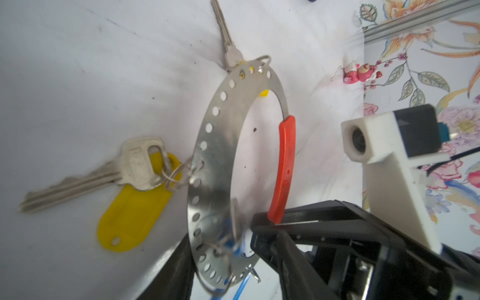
pointing at the yellow tag seen at column 132, row 214: required horizontal and vertical move
Report lengths in centimetres. A rough figure will do.
Answer:
Left: 5 cm / up: 2 cm.
Relative to my gripper, is the metal key seen at column 130, row 169 on the left or the right?
Answer:
Left.
I'd like the distance from the camera to the metal key seen at column 130, row 169. Report lengths in centimetres. A rough figure will do.
Answer:
~8 cm.
Should the gripper go up or down in the onboard camera view so it's aimed squarely at the metal key seen at column 130, row 169?
Answer:
Up.
